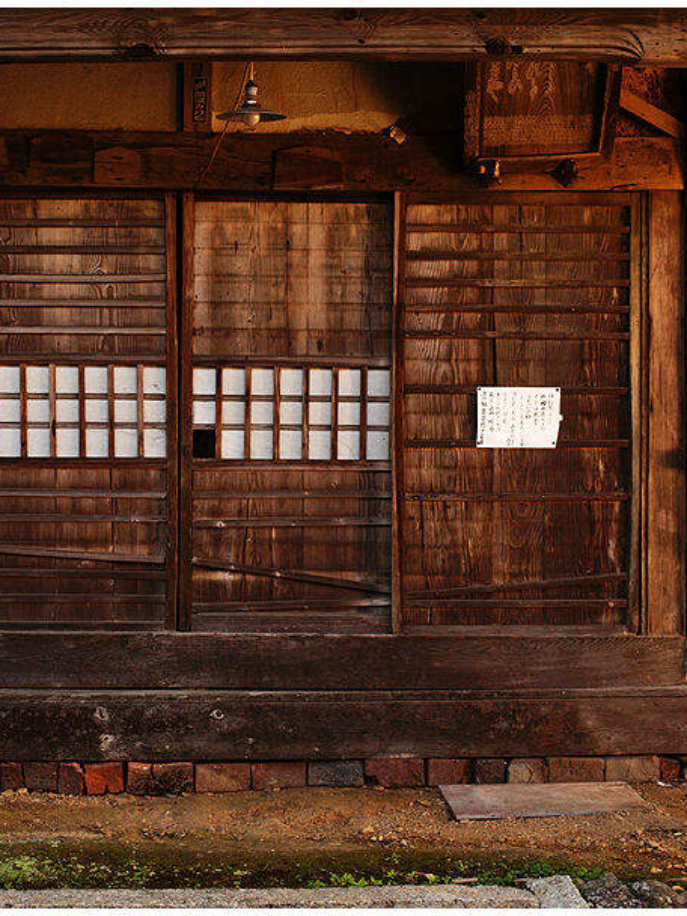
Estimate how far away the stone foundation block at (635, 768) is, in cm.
588.7
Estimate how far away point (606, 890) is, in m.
4.45
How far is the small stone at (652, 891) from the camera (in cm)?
447.3
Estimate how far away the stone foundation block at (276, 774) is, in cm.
588.3
